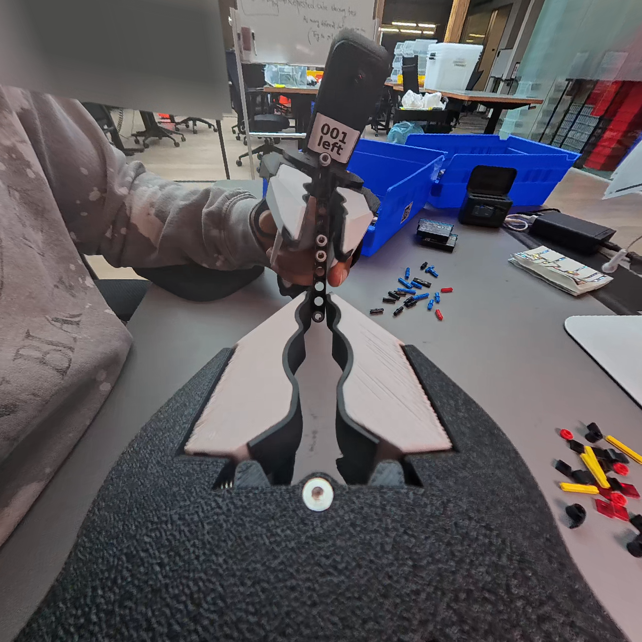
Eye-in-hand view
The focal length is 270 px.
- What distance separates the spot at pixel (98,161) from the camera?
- Roughly 29 cm.
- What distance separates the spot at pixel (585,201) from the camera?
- Roughly 276 cm.
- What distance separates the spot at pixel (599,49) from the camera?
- Roughly 344 cm.
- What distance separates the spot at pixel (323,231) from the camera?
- Roughly 14 cm.
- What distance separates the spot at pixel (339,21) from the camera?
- Roughly 176 cm.
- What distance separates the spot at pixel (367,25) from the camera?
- Roughly 180 cm.
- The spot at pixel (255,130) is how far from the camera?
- Roughly 286 cm.
